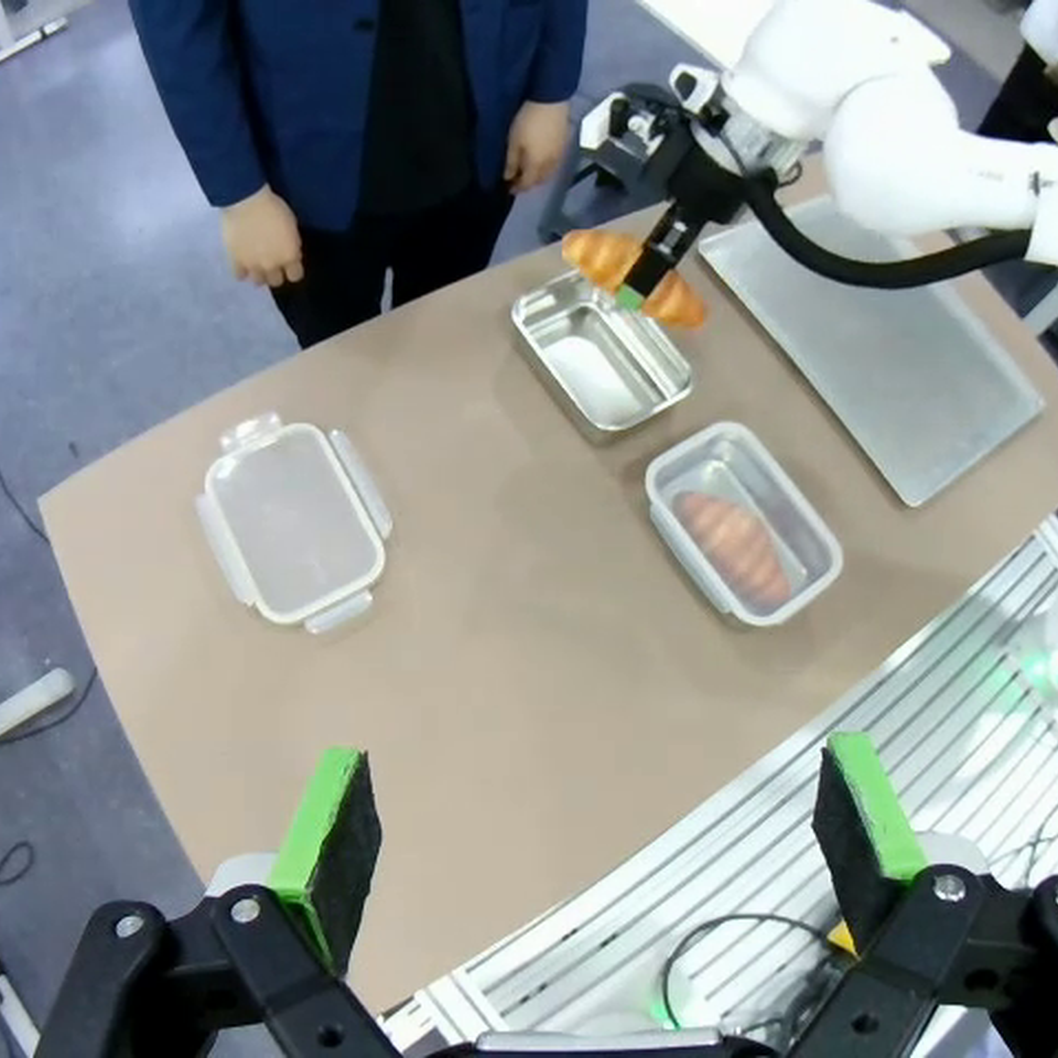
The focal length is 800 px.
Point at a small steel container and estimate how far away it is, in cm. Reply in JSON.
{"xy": [609, 364], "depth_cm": 84.8}
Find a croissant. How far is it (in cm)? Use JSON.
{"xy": [605, 254], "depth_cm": 67.1}
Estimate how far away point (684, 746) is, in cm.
71.4
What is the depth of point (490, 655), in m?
0.71
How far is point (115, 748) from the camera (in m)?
1.40
